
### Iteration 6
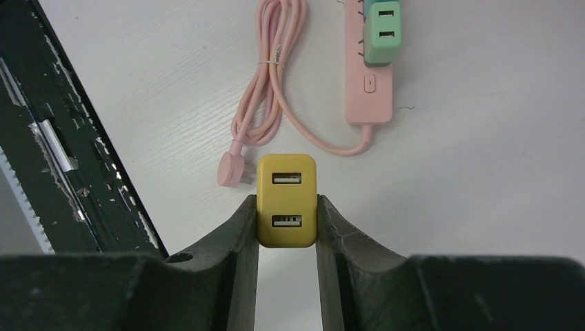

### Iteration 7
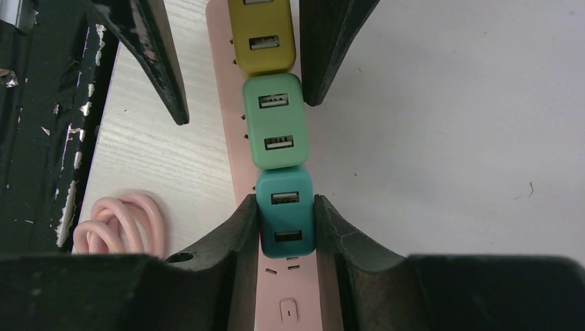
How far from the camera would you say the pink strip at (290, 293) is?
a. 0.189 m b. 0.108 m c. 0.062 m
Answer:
a
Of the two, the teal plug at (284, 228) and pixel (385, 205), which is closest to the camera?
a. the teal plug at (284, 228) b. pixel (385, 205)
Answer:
a
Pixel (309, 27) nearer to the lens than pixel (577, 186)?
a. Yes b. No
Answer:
a
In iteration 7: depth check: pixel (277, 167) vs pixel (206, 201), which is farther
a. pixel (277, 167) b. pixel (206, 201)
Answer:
b
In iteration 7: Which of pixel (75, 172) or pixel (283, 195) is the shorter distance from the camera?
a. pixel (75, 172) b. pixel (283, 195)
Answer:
b
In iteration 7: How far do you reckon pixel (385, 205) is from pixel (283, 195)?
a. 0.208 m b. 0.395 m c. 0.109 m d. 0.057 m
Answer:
c
